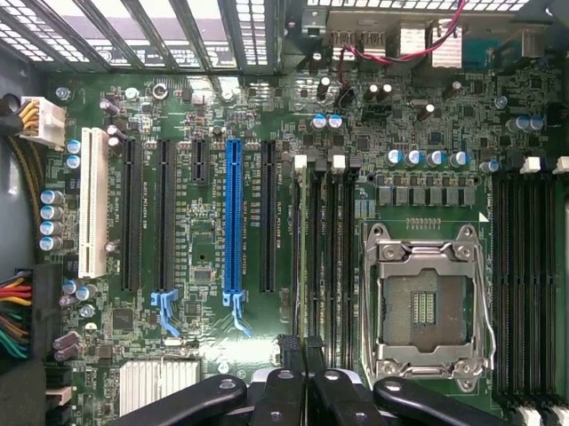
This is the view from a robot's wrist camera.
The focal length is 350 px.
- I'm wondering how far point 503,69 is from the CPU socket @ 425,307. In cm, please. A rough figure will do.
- Point 503,69 lies at a distance from the CPU socket @ 425,307 of about 16 centimeters.
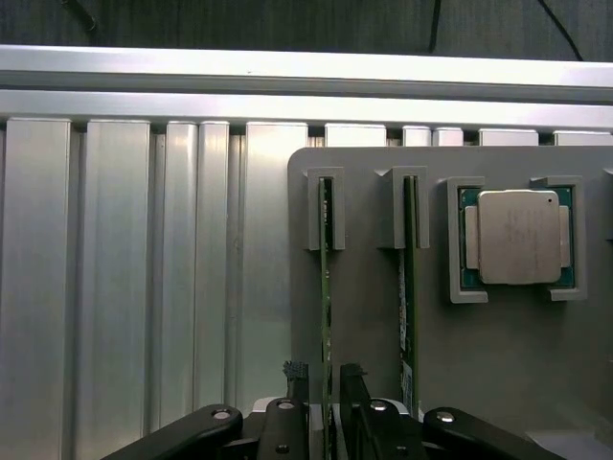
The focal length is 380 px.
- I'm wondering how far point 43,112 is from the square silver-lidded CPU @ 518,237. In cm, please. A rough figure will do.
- Point 43,112 lies at a distance from the square silver-lidded CPU @ 518,237 of about 24 centimeters.
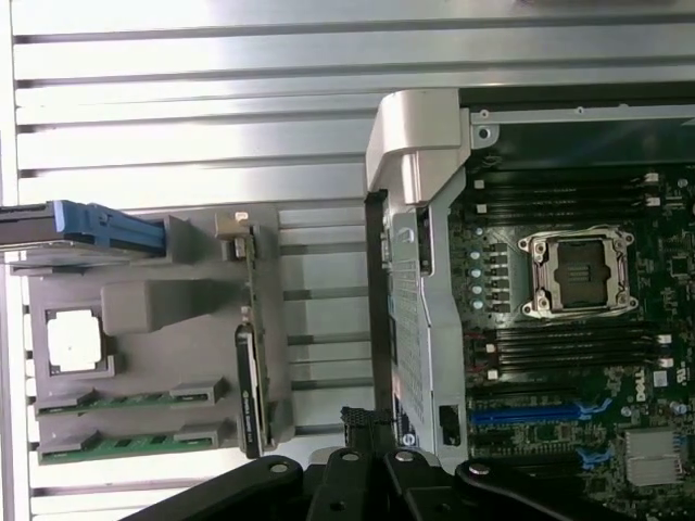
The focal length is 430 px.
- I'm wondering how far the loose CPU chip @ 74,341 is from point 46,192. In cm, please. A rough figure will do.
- The loose CPU chip @ 74,341 lies at a distance from point 46,192 of about 14 centimeters.
